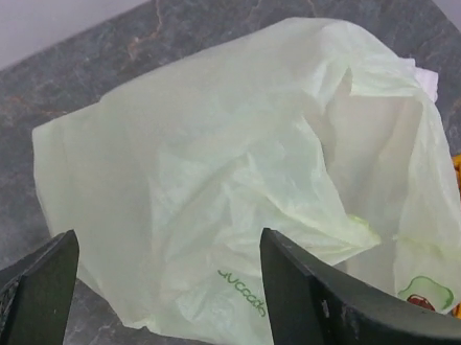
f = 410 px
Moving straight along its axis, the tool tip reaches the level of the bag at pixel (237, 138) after 0.109 m.
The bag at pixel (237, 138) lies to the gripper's right.
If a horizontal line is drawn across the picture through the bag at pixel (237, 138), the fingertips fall below it.
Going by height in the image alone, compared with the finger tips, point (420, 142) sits higher.
